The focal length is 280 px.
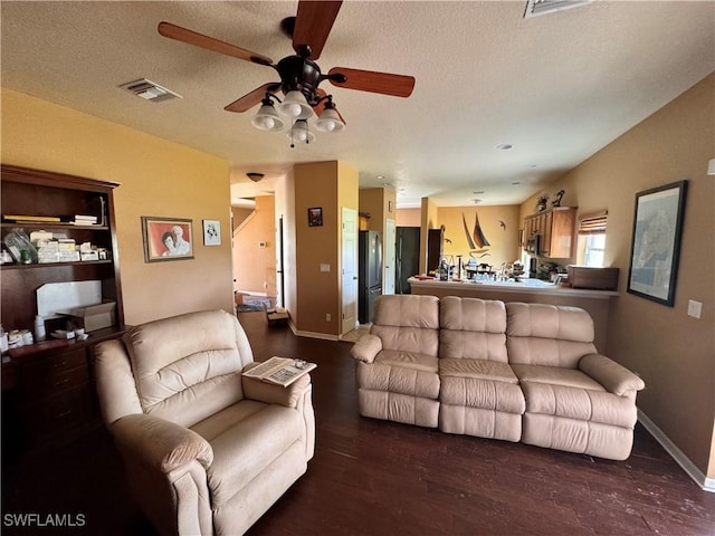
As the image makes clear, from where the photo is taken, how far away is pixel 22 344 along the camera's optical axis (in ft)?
6.95

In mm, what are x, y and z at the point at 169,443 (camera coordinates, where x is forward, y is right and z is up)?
(1243, -824, -770)

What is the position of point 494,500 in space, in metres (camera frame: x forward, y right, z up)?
(1.72, 0.83, -1.41)

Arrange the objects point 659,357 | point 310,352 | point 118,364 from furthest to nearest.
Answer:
point 310,352 → point 659,357 → point 118,364

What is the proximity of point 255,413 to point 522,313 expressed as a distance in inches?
95.2

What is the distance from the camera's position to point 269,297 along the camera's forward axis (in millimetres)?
7703

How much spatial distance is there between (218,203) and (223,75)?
223 cm

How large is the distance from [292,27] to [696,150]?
9.41 feet

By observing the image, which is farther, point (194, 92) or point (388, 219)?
point (388, 219)

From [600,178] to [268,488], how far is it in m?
4.66

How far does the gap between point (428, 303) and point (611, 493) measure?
1.76 m

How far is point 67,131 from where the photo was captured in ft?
8.14

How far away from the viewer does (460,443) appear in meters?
2.20

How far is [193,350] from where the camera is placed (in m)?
1.85

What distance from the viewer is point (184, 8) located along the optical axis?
1449 millimetres

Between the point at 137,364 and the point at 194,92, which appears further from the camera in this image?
the point at 194,92

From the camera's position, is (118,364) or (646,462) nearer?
(118,364)

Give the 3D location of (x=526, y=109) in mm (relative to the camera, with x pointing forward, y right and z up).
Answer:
(2504, 1492, 1394)

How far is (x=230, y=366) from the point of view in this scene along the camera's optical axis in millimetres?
1992

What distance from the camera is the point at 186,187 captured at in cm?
352

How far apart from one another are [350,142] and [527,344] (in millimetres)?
2861

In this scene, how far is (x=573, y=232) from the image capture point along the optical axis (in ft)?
14.0

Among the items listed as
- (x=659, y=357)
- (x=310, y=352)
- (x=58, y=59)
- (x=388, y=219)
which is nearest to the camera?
(x=58, y=59)
